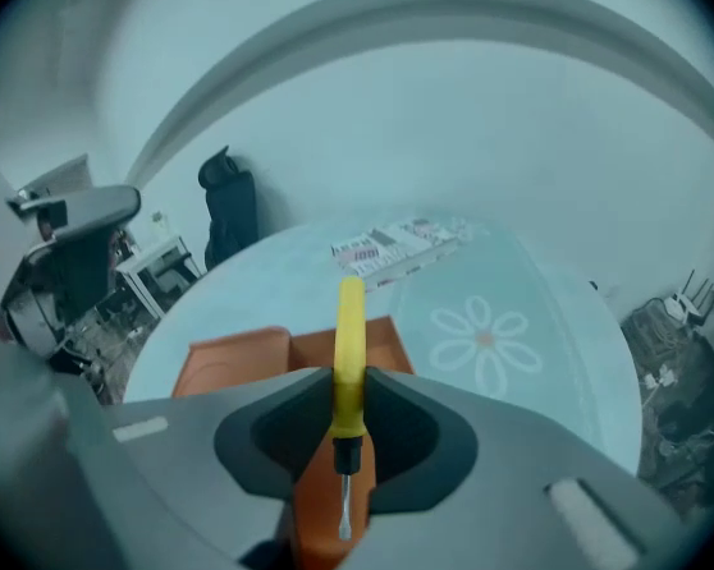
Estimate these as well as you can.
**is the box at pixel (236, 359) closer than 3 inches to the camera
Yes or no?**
no

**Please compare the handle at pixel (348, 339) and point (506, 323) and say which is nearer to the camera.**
the handle at pixel (348, 339)

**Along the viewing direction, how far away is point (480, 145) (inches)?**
19.3 inches

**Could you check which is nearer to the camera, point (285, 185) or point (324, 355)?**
point (324, 355)

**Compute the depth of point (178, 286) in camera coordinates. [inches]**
85.5 inches

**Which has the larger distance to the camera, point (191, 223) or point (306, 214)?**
point (191, 223)

